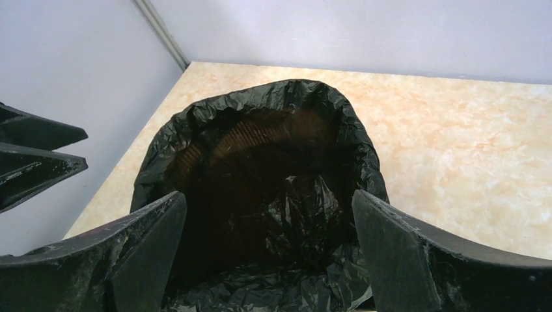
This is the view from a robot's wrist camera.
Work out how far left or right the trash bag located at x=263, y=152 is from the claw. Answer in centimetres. 1.6 centimetres to the left
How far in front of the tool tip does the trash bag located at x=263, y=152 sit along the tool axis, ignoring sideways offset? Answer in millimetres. 209 millimetres
